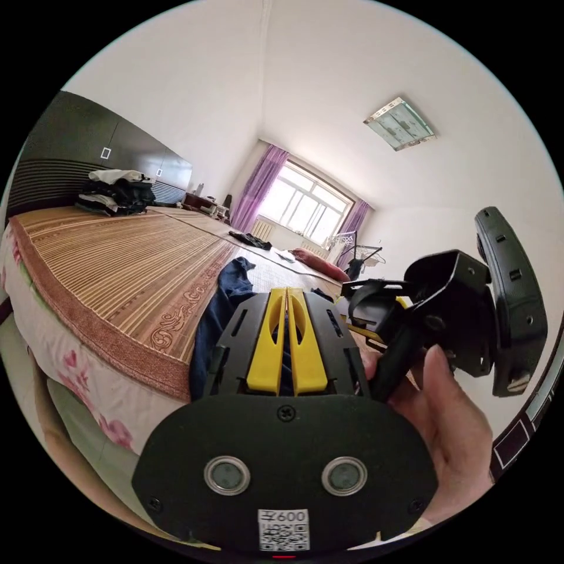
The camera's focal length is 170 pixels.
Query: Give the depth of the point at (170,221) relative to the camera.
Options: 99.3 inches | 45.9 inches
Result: 45.9 inches
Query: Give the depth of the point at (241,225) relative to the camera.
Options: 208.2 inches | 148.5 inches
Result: 208.2 inches
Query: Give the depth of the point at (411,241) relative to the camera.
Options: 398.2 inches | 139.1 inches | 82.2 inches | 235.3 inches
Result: 139.1 inches
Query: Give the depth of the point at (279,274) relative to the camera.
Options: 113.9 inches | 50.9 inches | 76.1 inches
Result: 50.9 inches
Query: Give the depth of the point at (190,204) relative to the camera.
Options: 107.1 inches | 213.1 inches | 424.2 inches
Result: 107.1 inches
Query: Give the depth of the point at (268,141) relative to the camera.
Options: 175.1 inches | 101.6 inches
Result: 175.1 inches
